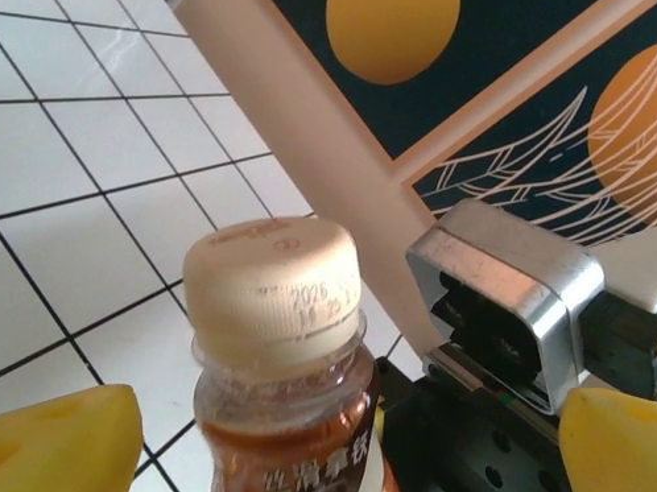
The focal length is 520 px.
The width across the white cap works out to 1.2 inches.
